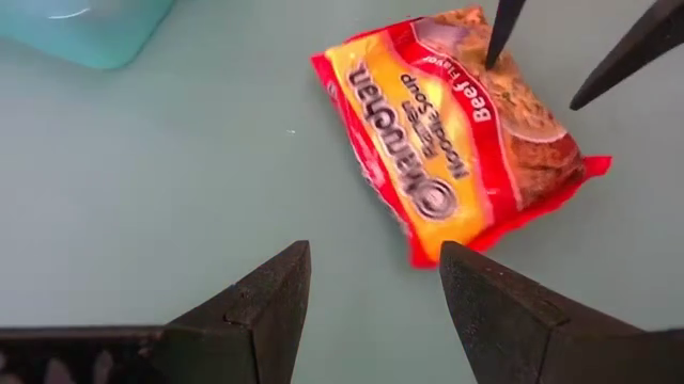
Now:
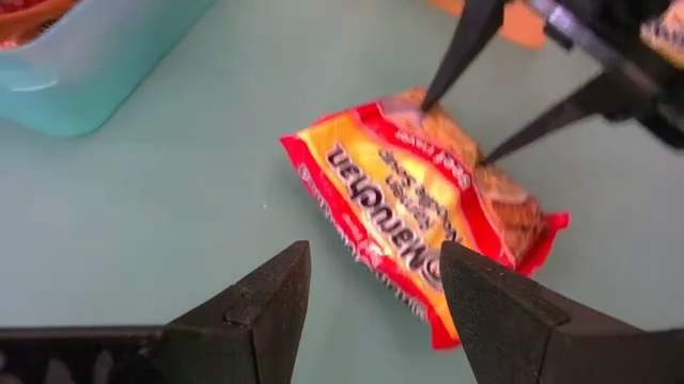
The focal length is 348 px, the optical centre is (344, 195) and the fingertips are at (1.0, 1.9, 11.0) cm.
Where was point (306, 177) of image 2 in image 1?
[333, 94]
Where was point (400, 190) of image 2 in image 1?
[415, 115]
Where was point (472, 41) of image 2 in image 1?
out of view
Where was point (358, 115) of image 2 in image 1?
[389, 36]
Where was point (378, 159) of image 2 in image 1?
[400, 82]
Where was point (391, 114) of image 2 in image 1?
[424, 37]
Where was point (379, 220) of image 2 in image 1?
[389, 142]
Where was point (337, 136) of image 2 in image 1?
[363, 55]
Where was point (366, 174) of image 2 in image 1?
[383, 95]
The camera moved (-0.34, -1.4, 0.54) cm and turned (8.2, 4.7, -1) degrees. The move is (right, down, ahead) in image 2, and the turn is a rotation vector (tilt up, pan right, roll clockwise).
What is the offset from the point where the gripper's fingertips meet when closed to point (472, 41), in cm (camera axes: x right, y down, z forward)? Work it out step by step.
In image 1: out of view, so can't triangulate
Depth ≈ 18.6 cm
Right of the camera ≈ 6.9 cm
Down from the camera ≈ -8.4 cm
Offset = (right, down, depth) - fingertips = (6.9, -8.4, 18.6) - (1.0, 1.9, 11.0) = (5.9, -10.3, 7.6) cm
Is that point where the fingertips would close? no
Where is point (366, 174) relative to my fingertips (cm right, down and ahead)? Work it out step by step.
In image 1: (383, 95)
Lens distortion: small
With the camera's turn undone = (383, 95) rotated by (-8.2, -4.7, 1) degrees = (355, 148)
Shift in y = 148 - 174 = -26 px
Pixels from centre = 148 - 195 = -47 px
Depth = (focal length * move down - pixels from centre * move ahead) / shift = (348 * (-1.4) - (-47) * 0.54) / (-26) = (-487.2 - (-25.38)) / (-26) = -461.82 / (-26) = 17.8 cm
Right of the camera = (x - centre x) * depth / focal length = (366 - 344) * 17.8 / 348 = 1.1 cm
Down from the camera = (y - centre y) * depth / focal length = (174 - 195) * 17.8 / 348 = -1.1 cm
Offset = (right, down, depth) - fingertips = (1.1, -1.1, 17.8) - (1.0, 1.9, 11.0) = (0.1, -3.0, 6.8) cm
Is that point where the fingertips would close? no
